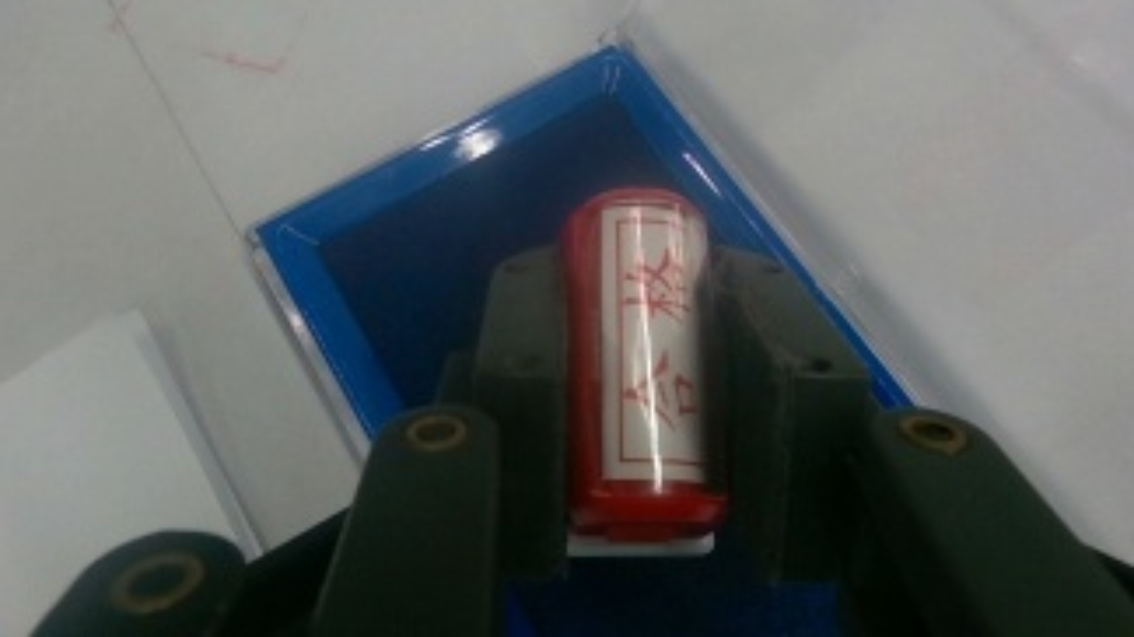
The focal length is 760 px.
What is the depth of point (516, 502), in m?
0.076
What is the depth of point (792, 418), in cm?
7.4
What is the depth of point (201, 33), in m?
0.177
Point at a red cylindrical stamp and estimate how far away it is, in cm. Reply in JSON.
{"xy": [635, 239], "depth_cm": 9.6}
